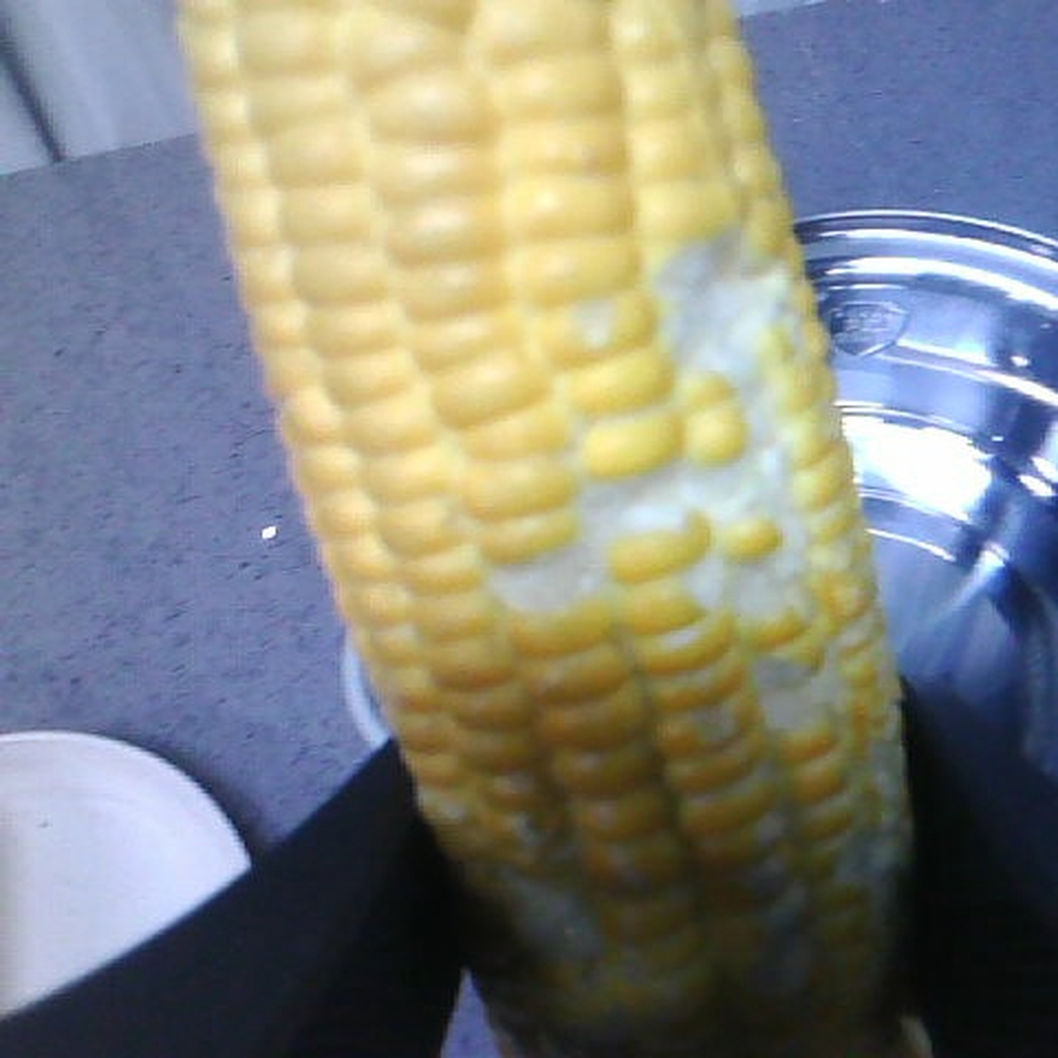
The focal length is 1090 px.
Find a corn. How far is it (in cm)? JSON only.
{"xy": [525, 296], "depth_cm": 7.5}
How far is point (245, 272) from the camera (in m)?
0.080
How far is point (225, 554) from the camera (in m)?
0.449
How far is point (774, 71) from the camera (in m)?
0.586
